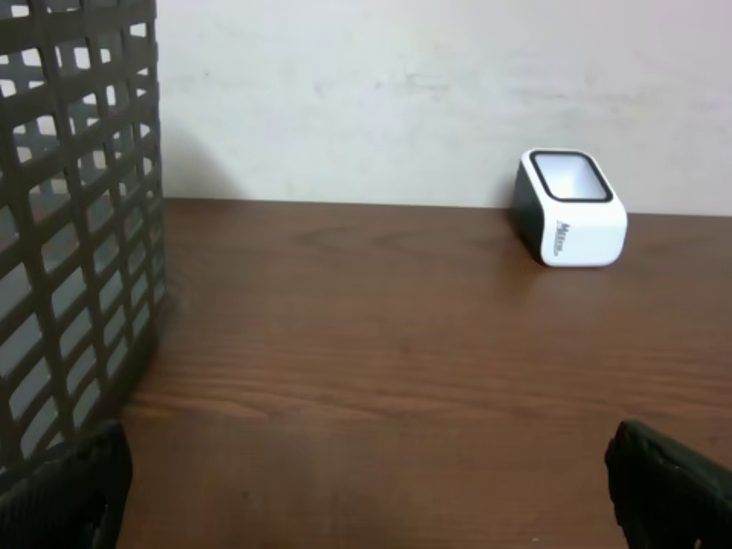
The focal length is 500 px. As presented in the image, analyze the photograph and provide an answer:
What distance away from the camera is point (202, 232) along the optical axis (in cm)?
54.4

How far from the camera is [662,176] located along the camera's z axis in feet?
2.049

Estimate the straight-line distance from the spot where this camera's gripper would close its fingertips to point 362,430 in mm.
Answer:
231

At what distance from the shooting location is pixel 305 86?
1.831 ft

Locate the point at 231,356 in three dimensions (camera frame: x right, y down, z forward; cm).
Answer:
(-10.1, 6.1, 37.2)

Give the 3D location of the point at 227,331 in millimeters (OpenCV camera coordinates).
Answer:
(-111, 46, 397)

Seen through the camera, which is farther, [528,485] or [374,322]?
[374,322]

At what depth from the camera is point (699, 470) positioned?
7.2 cm

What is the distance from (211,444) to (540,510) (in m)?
0.196

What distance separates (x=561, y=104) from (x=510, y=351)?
33.8 cm

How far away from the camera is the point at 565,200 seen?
49.4 centimetres

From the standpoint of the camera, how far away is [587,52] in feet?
1.801

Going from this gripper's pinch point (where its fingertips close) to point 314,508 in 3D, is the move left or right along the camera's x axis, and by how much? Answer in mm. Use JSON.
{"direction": "left", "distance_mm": 27}

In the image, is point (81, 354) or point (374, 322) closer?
point (81, 354)

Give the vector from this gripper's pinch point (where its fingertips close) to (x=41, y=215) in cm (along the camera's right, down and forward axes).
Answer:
(-12.9, -5.8, 10.2)

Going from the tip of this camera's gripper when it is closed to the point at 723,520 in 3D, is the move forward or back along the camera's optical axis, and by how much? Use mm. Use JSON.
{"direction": "back", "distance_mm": 33}

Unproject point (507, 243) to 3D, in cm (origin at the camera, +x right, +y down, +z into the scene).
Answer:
(15.8, -3.5, 55.4)

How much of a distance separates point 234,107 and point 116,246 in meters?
0.348

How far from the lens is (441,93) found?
1.857ft

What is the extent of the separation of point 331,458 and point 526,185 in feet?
1.213

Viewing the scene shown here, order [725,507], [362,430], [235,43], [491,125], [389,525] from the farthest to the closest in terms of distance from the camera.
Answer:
[491,125]
[235,43]
[362,430]
[389,525]
[725,507]

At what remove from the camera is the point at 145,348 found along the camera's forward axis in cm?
34.1

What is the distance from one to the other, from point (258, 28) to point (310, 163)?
0.157 metres

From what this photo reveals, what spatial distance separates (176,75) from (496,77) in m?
0.359

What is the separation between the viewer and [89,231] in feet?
0.768

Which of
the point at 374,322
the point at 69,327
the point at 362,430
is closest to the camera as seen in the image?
the point at 69,327

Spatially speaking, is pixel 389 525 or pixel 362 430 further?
pixel 362 430
